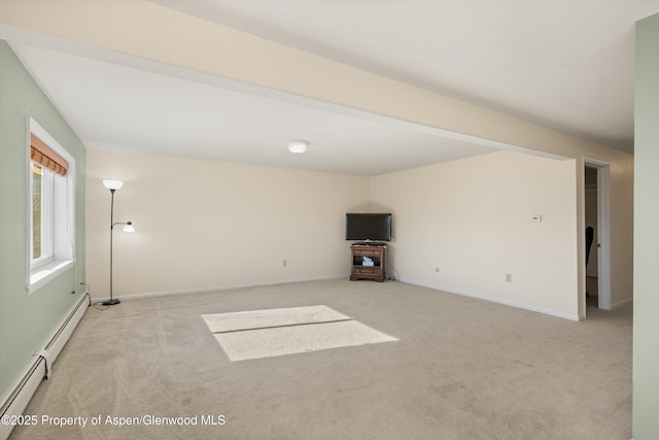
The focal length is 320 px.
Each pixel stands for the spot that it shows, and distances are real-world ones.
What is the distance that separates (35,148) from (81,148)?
205 cm

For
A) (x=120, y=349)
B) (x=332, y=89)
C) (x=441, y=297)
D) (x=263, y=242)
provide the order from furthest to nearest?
(x=263, y=242) > (x=441, y=297) > (x=120, y=349) > (x=332, y=89)

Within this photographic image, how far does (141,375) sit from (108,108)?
241 cm

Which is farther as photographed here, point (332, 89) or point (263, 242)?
point (263, 242)

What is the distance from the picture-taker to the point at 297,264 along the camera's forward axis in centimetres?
650

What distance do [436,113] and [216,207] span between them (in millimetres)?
4243

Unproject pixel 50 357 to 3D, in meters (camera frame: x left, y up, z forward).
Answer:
(2.24, -1.10, 2.61)

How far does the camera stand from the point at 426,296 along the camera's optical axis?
17.3ft

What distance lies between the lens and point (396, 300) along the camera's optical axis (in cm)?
500

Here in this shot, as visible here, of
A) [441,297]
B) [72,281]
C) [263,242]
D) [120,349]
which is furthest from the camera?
[263,242]

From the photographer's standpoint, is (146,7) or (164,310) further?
(164,310)

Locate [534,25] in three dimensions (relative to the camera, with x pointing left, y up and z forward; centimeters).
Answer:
(-109, 103, 173)

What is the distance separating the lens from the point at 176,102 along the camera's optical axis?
2902 mm

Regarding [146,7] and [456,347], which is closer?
[146,7]

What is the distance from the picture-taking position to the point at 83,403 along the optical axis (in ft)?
7.06

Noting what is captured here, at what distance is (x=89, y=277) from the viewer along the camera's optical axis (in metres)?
4.74

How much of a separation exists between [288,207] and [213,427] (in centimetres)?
474

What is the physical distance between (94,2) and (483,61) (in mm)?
2147

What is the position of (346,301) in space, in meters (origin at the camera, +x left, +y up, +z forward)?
(-0.26, -1.24, 4.94)

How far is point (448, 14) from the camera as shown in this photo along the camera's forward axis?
164cm

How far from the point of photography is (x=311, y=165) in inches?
237

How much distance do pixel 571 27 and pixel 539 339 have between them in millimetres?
2902

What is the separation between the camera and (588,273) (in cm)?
721
